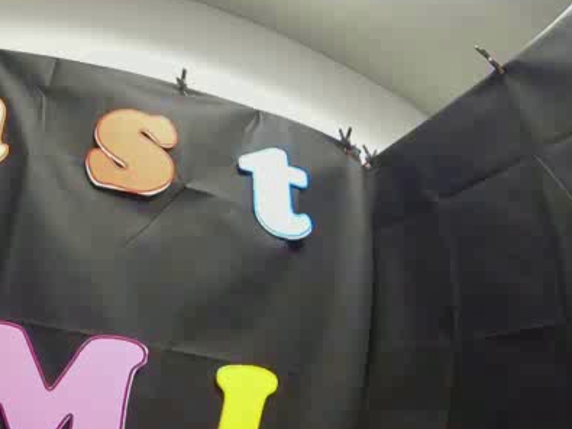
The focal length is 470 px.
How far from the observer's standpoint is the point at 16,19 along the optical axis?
1448 mm

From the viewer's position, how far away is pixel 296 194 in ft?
3.85

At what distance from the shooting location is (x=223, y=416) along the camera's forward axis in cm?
86.5

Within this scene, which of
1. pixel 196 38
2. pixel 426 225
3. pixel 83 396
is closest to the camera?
pixel 83 396

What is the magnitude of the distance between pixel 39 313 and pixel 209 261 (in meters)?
0.38

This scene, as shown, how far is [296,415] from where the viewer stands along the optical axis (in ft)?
3.16

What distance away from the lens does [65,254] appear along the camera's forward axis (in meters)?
0.79

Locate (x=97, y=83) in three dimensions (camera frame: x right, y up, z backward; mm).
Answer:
(-397, 364, -998)

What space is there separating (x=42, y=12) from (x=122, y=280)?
139.2 cm

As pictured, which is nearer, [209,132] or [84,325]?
[84,325]

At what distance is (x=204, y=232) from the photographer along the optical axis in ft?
3.22

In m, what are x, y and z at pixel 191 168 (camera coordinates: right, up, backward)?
(-0.204, 0.115, -1.029)

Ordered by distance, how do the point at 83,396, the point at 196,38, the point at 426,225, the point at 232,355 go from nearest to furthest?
1. the point at 83,396
2. the point at 232,355
3. the point at 426,225
4. the point at 196,38

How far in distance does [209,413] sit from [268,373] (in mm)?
170

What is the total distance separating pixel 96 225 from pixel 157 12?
1445 mm

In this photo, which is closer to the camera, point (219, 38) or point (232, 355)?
point (232, 355)

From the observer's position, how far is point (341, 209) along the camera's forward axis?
49.18 inches

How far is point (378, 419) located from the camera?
102.7 cm

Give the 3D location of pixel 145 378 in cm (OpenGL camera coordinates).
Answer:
(-25.5, -35.3, -79.4)

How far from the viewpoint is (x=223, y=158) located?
1.09 metres

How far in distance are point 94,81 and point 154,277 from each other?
543 millimetres

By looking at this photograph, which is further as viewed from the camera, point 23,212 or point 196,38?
point 196,38

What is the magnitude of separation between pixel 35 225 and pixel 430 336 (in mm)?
906
